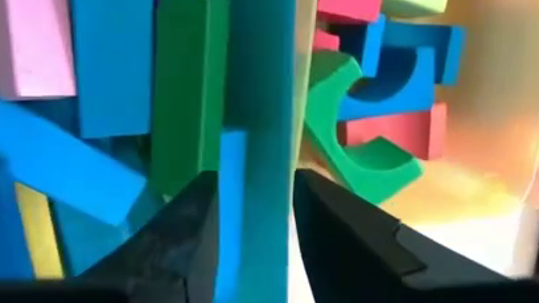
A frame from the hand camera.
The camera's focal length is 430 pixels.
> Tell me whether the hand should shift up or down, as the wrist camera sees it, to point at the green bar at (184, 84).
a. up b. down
a
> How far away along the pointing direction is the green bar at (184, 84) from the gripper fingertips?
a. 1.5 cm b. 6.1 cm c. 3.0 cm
b
